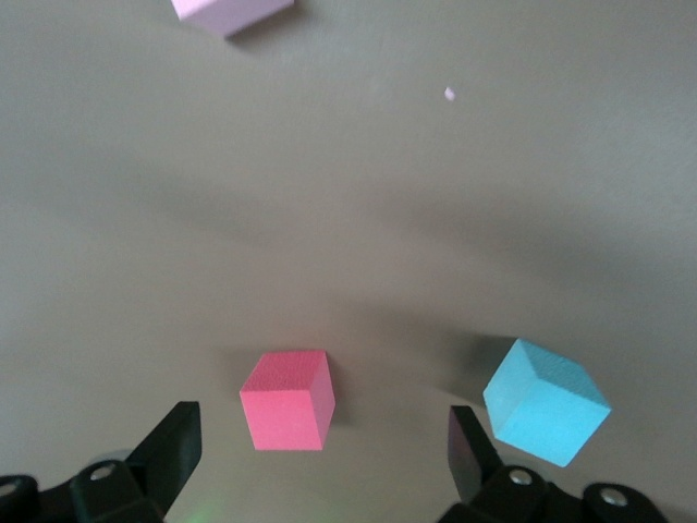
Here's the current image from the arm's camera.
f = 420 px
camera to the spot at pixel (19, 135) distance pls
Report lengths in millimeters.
356 millimeters, roughly.
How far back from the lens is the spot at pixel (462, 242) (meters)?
Roughly 0.333 meters from the viewpoint.
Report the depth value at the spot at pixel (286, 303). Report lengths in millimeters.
Its depth is about 373 millimeters.
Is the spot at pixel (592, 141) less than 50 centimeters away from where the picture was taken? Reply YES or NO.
YES
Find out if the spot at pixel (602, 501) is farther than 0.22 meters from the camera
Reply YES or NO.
NO
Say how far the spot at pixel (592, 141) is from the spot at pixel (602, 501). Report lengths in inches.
Close to 10.7 inches.
